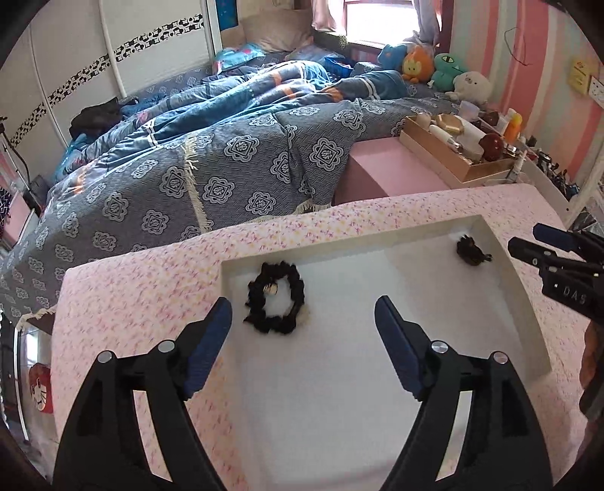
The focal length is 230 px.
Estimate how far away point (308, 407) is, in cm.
16.1
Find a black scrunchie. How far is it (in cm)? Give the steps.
Position in the image: (284, 324)
Edges: (248, 294), (303, 300)
Size in pixels = √((303 - 248)² + (300 - 294)²) = 55 px
Physical size ≈ 5.1 cm
Distance = focal length × physical size / size in pixels = 230 × 5.1 / 55 = 21.3 cm
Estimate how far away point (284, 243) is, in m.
0.265
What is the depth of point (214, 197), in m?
0.527
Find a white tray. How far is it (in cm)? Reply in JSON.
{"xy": [321, 409], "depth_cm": 15.9}
